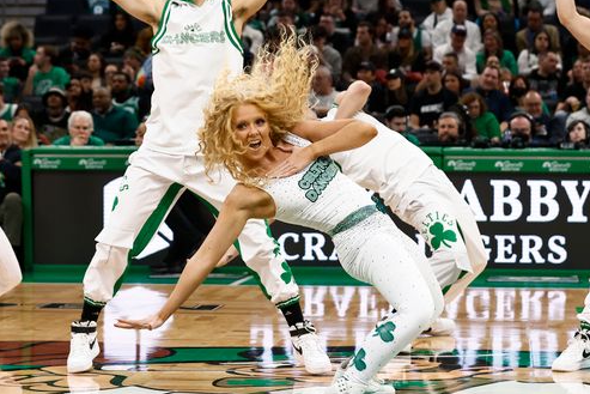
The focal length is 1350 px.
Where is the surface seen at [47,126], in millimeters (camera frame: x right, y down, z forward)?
(-2559, -730, 14010)

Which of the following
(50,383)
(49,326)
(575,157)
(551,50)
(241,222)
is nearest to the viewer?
(241,222)

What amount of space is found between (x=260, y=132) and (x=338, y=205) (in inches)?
17.9

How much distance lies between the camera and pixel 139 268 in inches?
483

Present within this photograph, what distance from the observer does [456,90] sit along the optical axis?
1381 cm

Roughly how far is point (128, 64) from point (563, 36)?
4992 millimetres

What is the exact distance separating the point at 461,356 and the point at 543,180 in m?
4.56

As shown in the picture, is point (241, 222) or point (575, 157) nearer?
point (241, 222)

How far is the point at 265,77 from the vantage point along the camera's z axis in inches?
228

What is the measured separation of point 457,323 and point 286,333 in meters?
1.20

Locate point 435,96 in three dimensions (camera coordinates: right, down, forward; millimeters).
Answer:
(1433, -1029, 13794)

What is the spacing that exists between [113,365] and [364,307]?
9.41 ft

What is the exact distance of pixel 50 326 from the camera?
880 cm

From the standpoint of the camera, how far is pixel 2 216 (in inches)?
477

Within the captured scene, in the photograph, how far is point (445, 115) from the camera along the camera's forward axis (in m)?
12.2

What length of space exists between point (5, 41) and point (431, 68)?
5.67m

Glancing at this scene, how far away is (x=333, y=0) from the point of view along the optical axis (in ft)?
51.8

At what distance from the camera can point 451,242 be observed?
7312 mm

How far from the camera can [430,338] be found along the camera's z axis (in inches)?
323

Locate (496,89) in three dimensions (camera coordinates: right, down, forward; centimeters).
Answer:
(206, -110, 1380)

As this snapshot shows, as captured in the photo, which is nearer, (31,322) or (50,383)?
(50,383)

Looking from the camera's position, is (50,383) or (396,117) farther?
(396,117)

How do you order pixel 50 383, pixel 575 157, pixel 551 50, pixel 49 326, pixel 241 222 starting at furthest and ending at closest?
pixel 551 50
pixel 575 157
pixel 49 326
pixel 50 383
pixel 241 222
